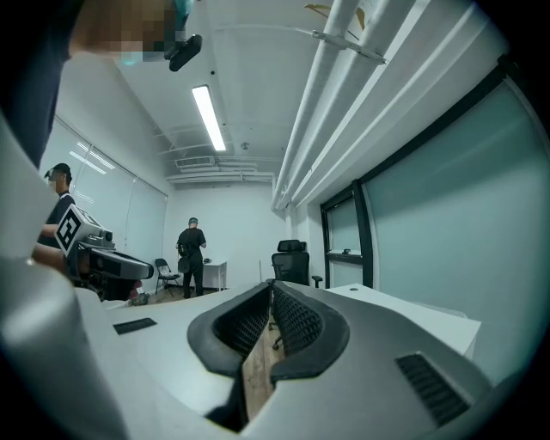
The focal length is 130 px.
[request] Which is nearer to us in this shot, the surface at <321, 224> or the surface at <200, 174>?
Options: the surface at <321, 224> | the surface at <200, 174>
[reply] the surface at <321, 224>
